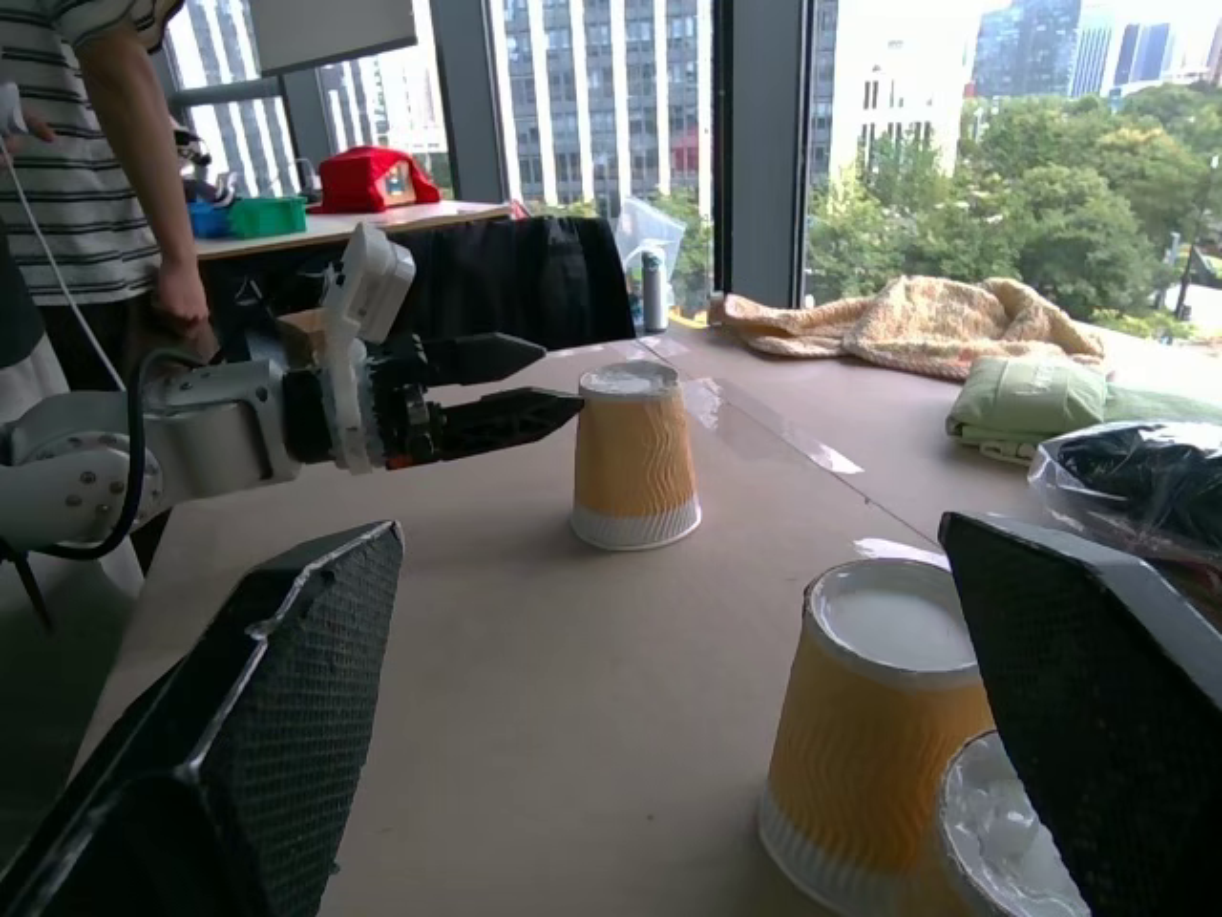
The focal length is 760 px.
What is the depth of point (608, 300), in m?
1.16
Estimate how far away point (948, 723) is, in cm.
18.9
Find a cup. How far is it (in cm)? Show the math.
Location: (634, 482)
Edge pixels: (635, 362), (635, 549)
Span in the image = 549 - 362 = 187 px
Physical span ≈ 10.0 cm
Distance from the camera = focal length · physical span / span in the image = 760 · 10.0 / 187 = 40.6 cm
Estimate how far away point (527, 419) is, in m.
0.38
